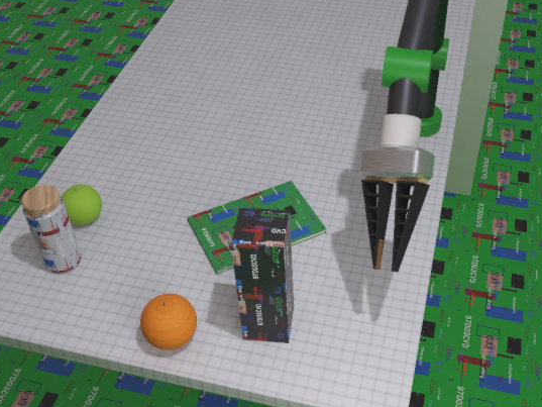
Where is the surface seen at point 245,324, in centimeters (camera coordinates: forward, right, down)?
(107.7, -3.7, 17.8)

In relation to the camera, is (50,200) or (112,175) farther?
(112,175)

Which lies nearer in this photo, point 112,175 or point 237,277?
point 237,277

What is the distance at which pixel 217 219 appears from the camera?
4.193 ft

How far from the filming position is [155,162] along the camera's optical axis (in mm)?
1411

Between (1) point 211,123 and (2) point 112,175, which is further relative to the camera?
(1) point 211,123

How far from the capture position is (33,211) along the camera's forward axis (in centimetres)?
111.6

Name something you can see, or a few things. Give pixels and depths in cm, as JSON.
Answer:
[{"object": "box", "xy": [263, 274], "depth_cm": 99.0}, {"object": "jar", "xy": [50, 228], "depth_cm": 114.2}]

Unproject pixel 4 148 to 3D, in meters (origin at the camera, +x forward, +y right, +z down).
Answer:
(2.613, -0.949, -0.194)

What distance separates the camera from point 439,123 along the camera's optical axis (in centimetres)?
141.8

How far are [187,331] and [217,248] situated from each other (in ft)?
0.658

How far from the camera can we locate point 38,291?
3.919ft

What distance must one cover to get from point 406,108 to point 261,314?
35.7 cm

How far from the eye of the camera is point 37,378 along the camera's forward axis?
1.925 m

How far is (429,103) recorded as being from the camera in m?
1.386

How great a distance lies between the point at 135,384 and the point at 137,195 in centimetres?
73.8

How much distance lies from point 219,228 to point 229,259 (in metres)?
0.073

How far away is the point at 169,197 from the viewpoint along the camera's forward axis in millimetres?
1338
